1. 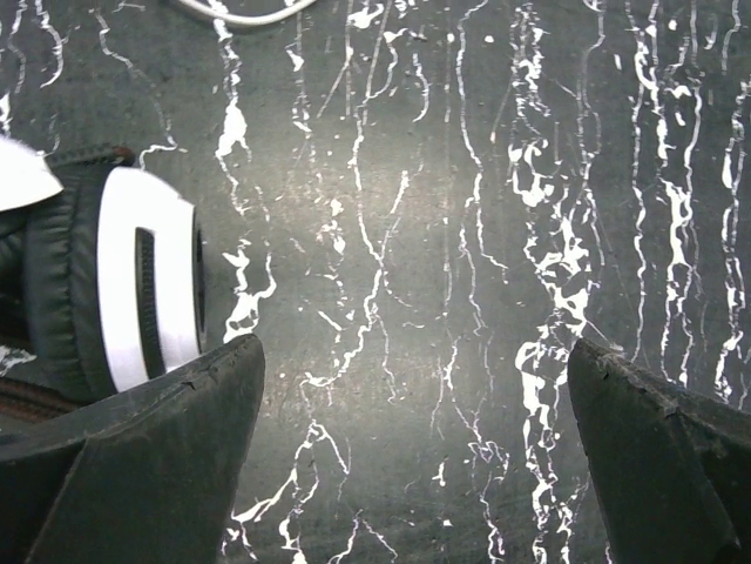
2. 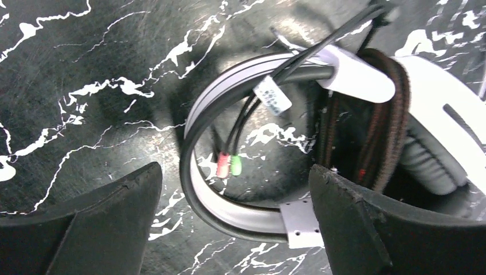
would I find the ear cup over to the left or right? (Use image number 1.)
Left

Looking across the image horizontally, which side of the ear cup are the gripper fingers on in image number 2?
Left

